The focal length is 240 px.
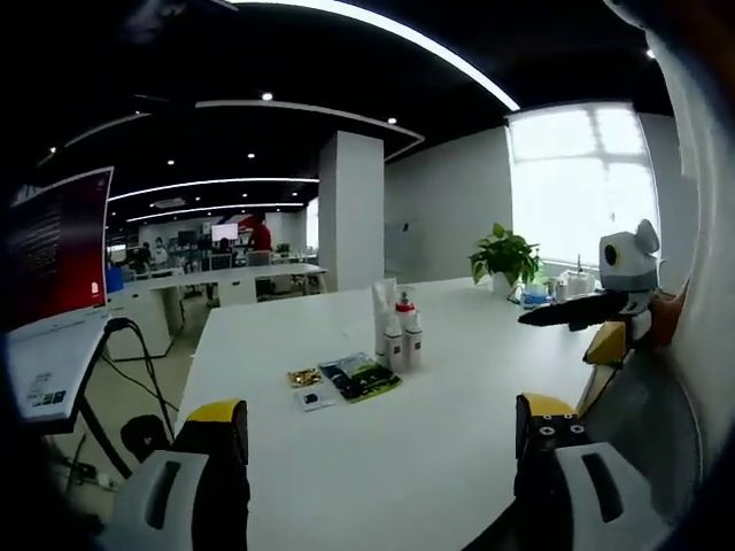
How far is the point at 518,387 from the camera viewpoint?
0.368 metres

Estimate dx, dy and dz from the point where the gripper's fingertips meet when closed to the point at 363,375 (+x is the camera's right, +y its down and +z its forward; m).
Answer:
(-0.026, 0.113, 0.320)

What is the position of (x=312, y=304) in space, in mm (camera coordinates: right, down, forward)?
(-278, 61, 1004)

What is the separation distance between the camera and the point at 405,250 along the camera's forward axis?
368.7 cm

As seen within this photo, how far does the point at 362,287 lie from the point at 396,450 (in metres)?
2.890

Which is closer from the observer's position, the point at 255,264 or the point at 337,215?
the point at 337,215

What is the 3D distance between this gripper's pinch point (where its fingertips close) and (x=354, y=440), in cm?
21.5

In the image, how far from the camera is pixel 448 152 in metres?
2.818

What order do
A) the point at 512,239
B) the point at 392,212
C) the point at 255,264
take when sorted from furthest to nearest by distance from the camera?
the point at 392,212, the point at 255,264, the point at 512,239

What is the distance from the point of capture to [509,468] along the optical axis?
19.9cm

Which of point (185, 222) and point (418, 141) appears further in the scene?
point (185, 222)

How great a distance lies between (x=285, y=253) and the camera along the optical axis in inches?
191.12

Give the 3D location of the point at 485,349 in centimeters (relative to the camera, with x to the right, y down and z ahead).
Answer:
(26.3, 14.6, 54.6)

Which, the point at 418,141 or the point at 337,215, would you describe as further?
the point at 418,141

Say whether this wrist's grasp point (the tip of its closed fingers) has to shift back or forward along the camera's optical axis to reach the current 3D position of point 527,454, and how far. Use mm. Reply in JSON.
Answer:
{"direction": "back", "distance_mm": 65}

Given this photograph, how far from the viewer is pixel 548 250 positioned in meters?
2.044

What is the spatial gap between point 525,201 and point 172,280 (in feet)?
13.036

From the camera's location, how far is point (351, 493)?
0.625ft

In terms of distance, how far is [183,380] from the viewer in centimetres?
139.3

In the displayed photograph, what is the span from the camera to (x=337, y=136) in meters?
2.549

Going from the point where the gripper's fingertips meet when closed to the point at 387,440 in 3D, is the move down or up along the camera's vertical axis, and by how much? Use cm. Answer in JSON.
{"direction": "down", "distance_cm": 14.8}

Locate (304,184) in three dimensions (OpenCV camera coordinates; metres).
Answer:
(-1.709, -2.459, 5.071)

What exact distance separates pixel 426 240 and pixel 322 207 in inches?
59.79

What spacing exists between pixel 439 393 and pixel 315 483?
257mm

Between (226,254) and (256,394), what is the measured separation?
3857 mm

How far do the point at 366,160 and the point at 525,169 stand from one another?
193.9 centimetres

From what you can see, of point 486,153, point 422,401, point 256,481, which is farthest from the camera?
point 486,153
